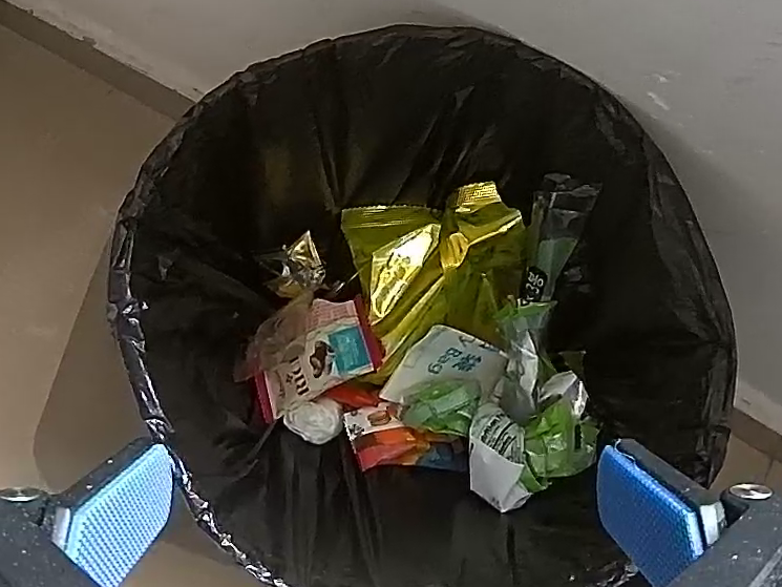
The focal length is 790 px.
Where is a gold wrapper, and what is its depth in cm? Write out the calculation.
Position in the image: (426, 270)
Endpoints: (364, 294), (522, 264)
Span in pixels = √((522 − 364)² + (294 − 264)²) = 161 px
Physical span ≈ 9.5 cm
Depth = focal length × physical span / span in pixels = 790 × 9.5 / 161 = 46.6 cm
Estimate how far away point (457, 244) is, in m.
0.449
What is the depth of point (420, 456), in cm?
47.2
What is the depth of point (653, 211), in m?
0.381
